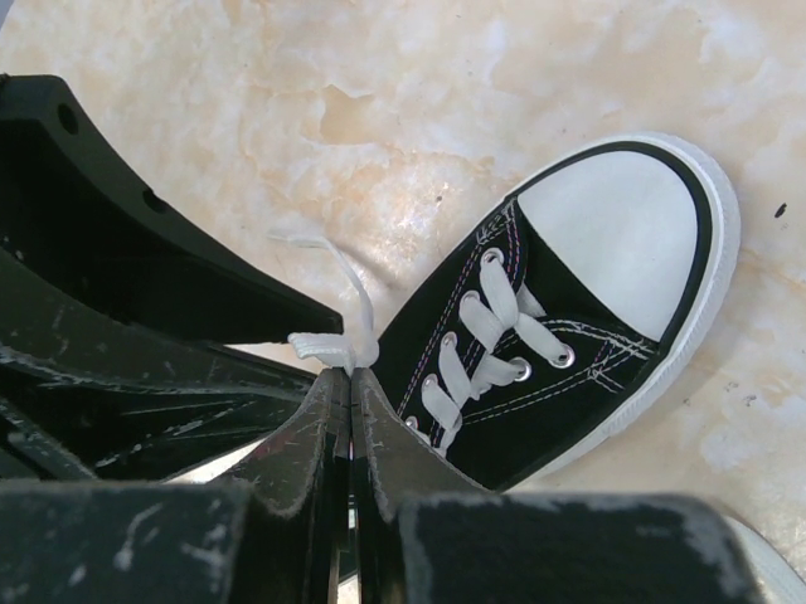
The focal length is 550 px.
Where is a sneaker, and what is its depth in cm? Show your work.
Position in the image: (539, 340)
Edges: (483, 219), (664, 390)
Apparent size = √((664 - 483)² + (390 - 219)²) = 249 px
True size ≈ 8.7 cm
Distance = focal length · true size / apparent size = 550 · 8.7 / 249 = 19.2 cm
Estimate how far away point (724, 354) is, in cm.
19.4
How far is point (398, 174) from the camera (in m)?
0.259
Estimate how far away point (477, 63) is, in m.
0.243
